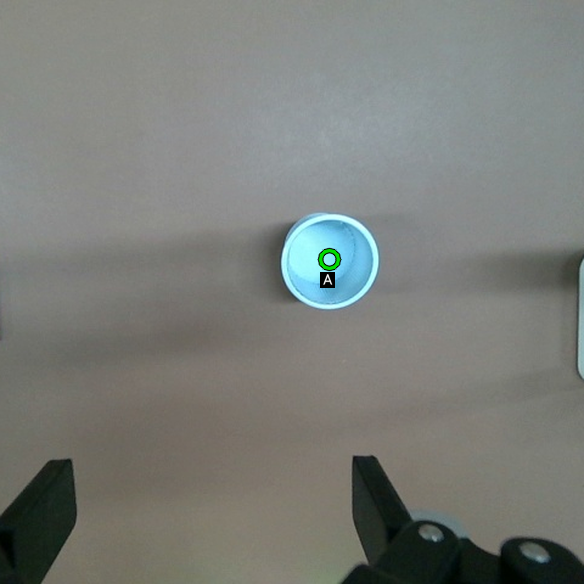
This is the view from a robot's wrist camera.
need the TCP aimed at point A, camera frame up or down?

Should be up.

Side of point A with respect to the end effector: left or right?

I'm going with right.

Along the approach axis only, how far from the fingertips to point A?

Around 37.4 cm forward.

